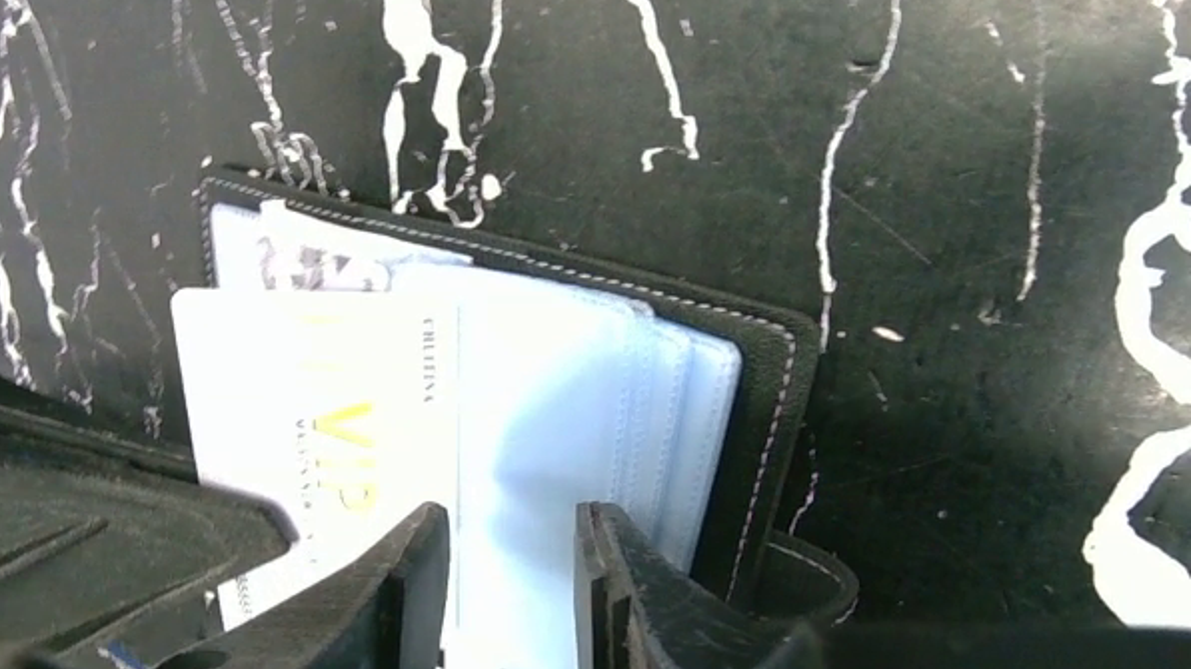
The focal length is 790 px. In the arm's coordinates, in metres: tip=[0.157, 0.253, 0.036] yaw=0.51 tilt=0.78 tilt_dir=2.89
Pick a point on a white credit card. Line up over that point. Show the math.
White credit card: pixel (322, 394)
Where the gripper would land: (547, 491)
Offset right in the picture: about -0.041 m
Offset up in the picture: about 0.018 m
Picture right, in the arm's axes = (cos(yaw), sin(yaw)) = (cos(0.51), sin(0.51)) = (0.873, 0.488)
Picture up, in the arm's axes = (-sin(yaw), cos(yaw)) = (-0.488, 0.873)
Move = offset right * picture right + offset up * picture up = -0.041 * (0.873, 0.488) + 0.018 * (-0.488, 0.873) = (-0.045, -0.004) m
Goal = tip + move = (0.157, 0.253) + (-0.045, -0.004) = (0.112, 0.249) m
Length of the move = sqrt((-0.045)^2 + (-0.004)^2) = 0.045 m
Lined up before moving (within 0.02 m)? 0.045 >= 0.02, so no
